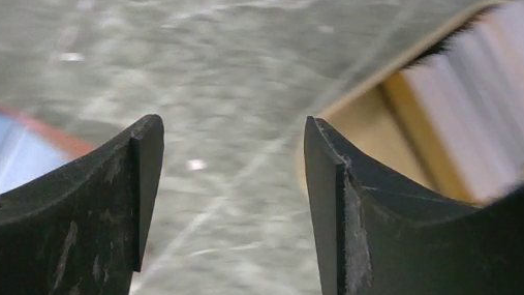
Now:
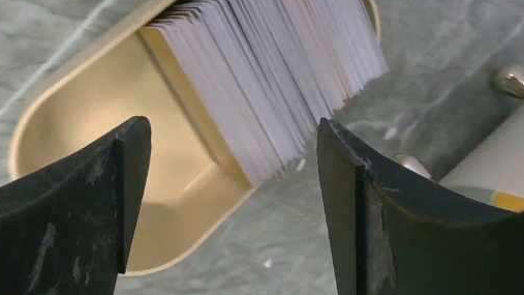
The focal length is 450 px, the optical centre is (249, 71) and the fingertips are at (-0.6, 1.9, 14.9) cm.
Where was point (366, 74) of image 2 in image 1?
out of view
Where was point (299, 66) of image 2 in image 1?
[512, 107]
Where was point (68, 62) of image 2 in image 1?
[331, 103]
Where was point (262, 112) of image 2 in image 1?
[482, 140]
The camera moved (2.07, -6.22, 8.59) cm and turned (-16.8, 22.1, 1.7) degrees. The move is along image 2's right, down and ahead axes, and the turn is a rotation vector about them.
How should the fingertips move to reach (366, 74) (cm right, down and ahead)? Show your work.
Same point in image 1: out of view, so can't triangulate
Depth ≈ 22.5 cm
Right of the camera = (x - centre x) · depth / focal length = (366 - 249) · 22.5 / 450 = 5.8 cm
Down from the camera = (y - centre y) · depth / focal length = (74 - 71) · 22.5 / 450 = 0.1 cm
Offset = (right, down, depth) - fingertips = (5.8, 0.1, 22.5) - (-0.6, 1.9, 14.9) = (6.4, -1.8, 7.6) cm
Between the fingers? no
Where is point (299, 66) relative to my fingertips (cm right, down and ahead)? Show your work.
Same point in image 1: (512, 107)
Lens distortion: small
Corrected for the turn = (512, 107) rotated by (16.8, -22.1, -1.7) degrees = (315, -29)
Parallax in y = -29 - 66 = -95 px
Pixels from centre = -29 - 71 = -100 px
Depth = (focal length · move down - pixels from centre · move ahead) / parallax = (450 · (-6.22) - (-100) · 8.59) / (-95) = (-2799 - (-859)) / (-95) = -1940 / (-95) = 20.4 cm
Right of the camera = (x - centre x) · depth / focal length = (299 - 249) · 20.4 / 450 = 2.3 cm
Down from the camera = (y - centre y) · depth / focal length = (66 - 71) · 20.4 / 450 = -0.2 cm
Offset = (right, down, depth) - fingertips = (2.3, -0.2, 20.4) - (-0.6, 1.9, 14.9) = (2.9, -2.1, 5.5) cm
Between the fingers? no
